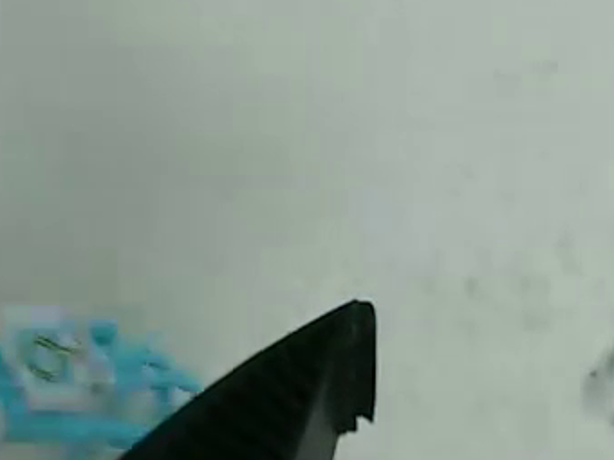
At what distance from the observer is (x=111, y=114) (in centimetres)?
34.1

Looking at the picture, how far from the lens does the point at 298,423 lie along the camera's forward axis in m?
0.108

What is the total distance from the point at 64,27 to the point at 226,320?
5.42 inches

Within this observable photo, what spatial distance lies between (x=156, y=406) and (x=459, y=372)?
0.113m

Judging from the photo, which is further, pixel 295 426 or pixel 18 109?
pixel 18 109

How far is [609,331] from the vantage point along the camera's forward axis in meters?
0.278

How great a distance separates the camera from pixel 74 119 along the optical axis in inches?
13.61

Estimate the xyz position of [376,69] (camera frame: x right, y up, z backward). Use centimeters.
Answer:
(2.6, 6.2, -31.0)

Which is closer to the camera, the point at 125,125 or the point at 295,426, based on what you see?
the point at 295,426

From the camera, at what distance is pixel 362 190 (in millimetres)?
309

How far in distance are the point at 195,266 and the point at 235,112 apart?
0.203 feet

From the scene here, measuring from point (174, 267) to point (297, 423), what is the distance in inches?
8.95

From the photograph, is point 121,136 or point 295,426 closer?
point 295,426

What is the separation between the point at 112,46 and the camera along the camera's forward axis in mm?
342

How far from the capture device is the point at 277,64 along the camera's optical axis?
0.322 meters

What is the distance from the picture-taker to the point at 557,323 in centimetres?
28.3

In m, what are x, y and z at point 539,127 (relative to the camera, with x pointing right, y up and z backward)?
(0.085, 0.038, -0.291)

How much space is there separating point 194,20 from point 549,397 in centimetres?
20.0

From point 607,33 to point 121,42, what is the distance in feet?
0.627

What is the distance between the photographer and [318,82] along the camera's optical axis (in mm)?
316

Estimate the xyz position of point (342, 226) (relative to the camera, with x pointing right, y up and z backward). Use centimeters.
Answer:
(1.3, 0.1, -31.0)
